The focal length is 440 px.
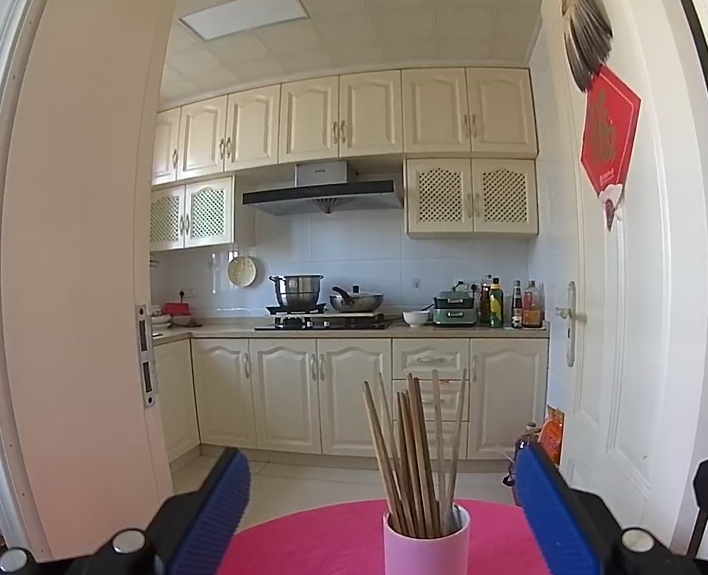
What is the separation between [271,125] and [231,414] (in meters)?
1.760

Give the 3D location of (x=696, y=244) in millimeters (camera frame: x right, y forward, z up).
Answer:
(466, 466, 75)

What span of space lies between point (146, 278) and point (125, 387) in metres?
0.155

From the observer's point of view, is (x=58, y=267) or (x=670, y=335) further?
(x=670, y=335)

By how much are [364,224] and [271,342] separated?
36.94 inches

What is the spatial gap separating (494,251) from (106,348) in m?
2.385

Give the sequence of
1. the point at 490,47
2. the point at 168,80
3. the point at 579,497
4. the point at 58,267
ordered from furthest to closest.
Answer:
the point at 168,80
the point at 490,47
the point at 58,267
the point at 579,497

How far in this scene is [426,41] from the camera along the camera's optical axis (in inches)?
81.92

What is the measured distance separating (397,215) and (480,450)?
1.477m

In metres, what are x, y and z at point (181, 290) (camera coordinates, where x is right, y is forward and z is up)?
(-1.266, 3.052, 0.002)

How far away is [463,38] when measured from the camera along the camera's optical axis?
2016mm

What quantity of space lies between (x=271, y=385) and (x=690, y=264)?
2.217 meters

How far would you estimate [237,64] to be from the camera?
2.290m

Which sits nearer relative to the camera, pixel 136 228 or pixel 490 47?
pixel 136 228

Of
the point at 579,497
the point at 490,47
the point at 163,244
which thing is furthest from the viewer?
the point at 163,244

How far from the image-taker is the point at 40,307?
378 mm

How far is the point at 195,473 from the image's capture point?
2.219 meters

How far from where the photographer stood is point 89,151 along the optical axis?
0.452 m

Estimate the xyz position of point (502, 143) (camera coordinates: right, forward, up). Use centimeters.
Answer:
(81.3, 226.0, 81.9)

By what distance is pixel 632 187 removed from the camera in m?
0.715

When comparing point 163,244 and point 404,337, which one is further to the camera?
point 163,244

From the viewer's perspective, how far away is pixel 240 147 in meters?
2.585

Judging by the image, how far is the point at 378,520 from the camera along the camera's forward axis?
0.535 meters
